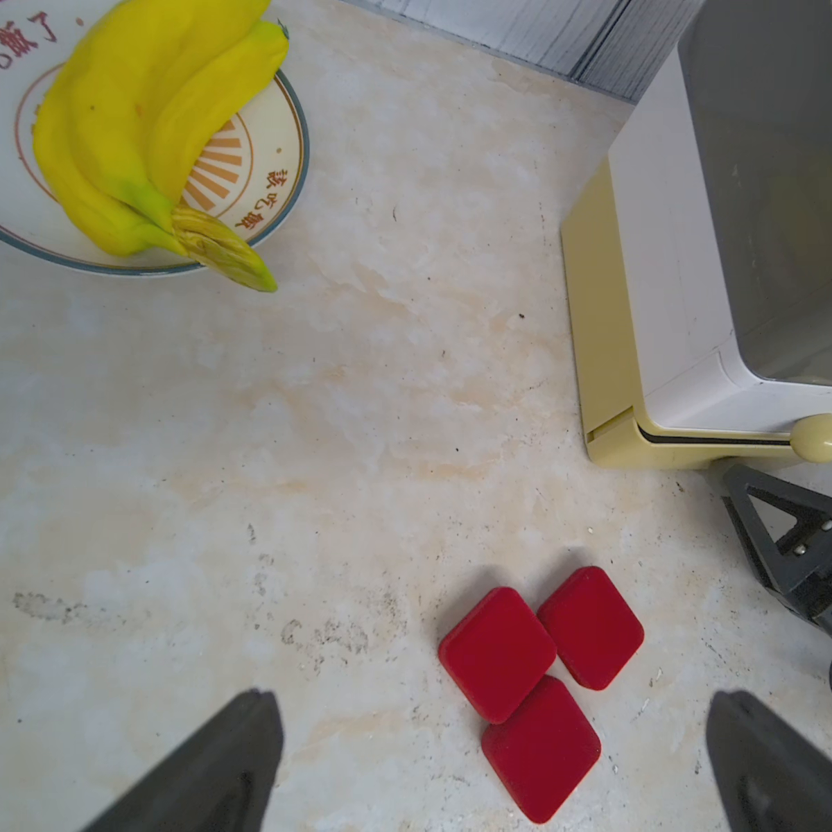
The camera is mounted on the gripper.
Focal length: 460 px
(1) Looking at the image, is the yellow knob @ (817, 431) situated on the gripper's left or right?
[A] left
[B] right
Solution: B
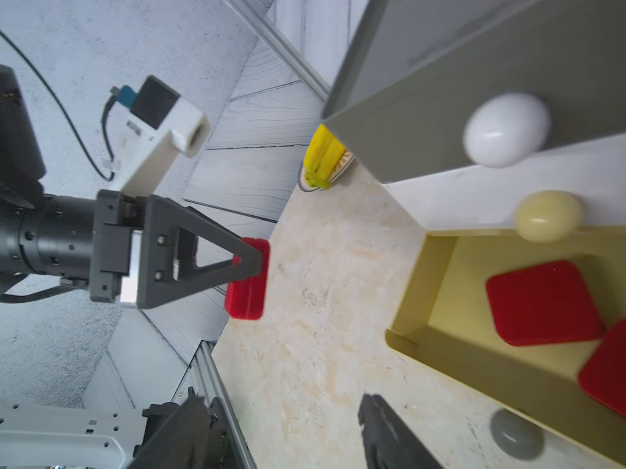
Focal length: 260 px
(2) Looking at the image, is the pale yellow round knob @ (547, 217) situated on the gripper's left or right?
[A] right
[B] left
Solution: A
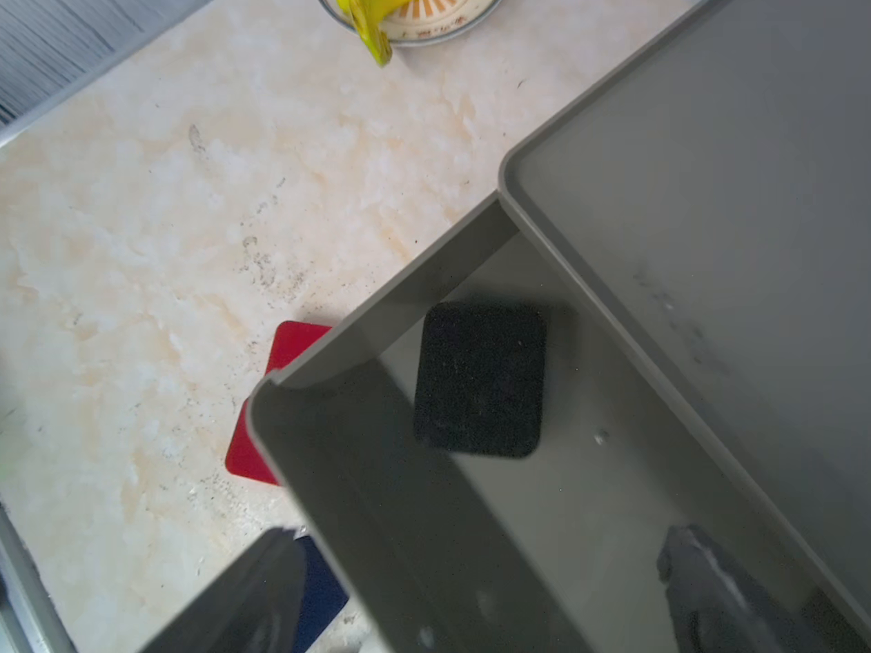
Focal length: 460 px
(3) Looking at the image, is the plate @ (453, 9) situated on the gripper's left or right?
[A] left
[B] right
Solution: A
